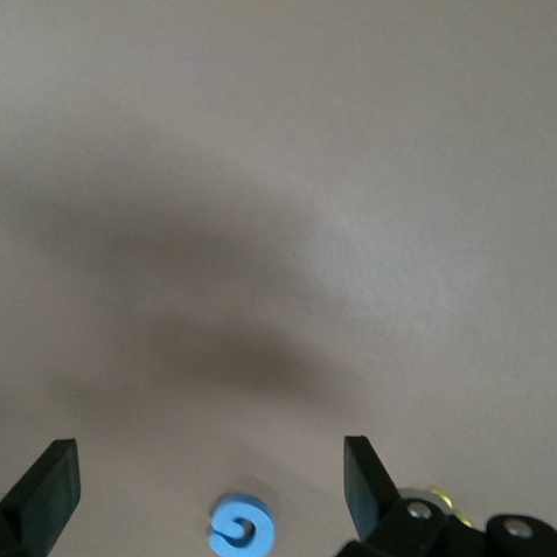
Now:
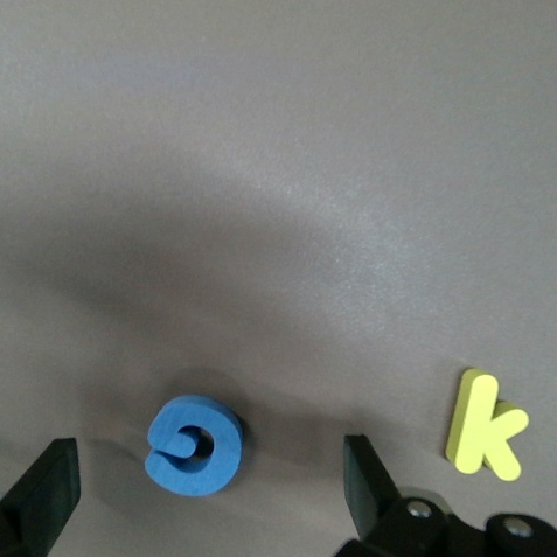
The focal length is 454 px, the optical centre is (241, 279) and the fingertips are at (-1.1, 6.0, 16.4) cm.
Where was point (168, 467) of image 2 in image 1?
[225, 544]
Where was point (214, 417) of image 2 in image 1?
[256, 512]
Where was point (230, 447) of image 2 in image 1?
[267, 534]
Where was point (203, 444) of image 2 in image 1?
[248, 530]
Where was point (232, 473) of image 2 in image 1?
[268, 551]
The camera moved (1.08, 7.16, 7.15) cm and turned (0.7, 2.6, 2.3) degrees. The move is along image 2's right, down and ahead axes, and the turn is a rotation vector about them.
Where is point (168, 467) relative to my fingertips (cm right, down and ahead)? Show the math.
In image 1: (225, 544)
Lens distortion: small
With the camera's turn undone = (225, 544) rotated by (-0.7, -2.6, -2.3) degrees = (215, 553)
Parallax in y = 553 - 467 = 86 px
Pixels from centre = 553 - 279 = 274 px
Depth = (focal length · move down - pixels from centre · move ahead) / parallax = (454 · 7.16 - 274 · 7.15) / 86 = (3250.64 - 1959.1) / 86 = 1291.54 / 86 = 15.0 cm
Right of the camera = (x - centre x) · depth / focal length = (168 - 241) · 15.0 / 454 = -2.4 cm
Down from the camera = (y - centre y) · depth / focal length = (467 - 279) · 15.0 / 454 = 6.2 cm
Offset = (right, down, depth) - fingertips = (-2.4, 6.2, 15.0) - (-1.1, 6.0, 16.4) = (-1.3, 0.2, -1.4) cm
If I closed now, would that point be between the fingertips? yes
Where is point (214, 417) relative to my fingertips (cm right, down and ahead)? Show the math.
In image 1: (256, 512)
Lens distortion: small
With the camera's turn undone = (256, 512) rotated by (-0.7, -2.6, -2.3) degrees = (245, 518)
Parallax in y = 518 - 417 = 101 px
Pixels from centre = 518 - 279 = 239 px
Depth = (focal length · move down - pixels from centre · move ahead) / parallax = (454 · 7.16 - 239 · 7.15) / 101 = (3250.64 - 1708.85) / 101 = 1541.79 / 101 = 15.3 cm
Right of the camera = (x - centre x) · depth / focal length = (214 - 241) · 15.3 / 454 = -0.9 cm
Down from the camera = (y - centre y) · depth / focal length = (417 - 279) · 15.3 / 454 = 4.7 cm
Offset = (right, down, depth) - fingertips = (-0.9, 4.7, 15.3) - (-1.1, 6.0, 16.4) = (0.2, -1.3, -1.1) cm
If I closed now, would that point be between the fingertips? maybe
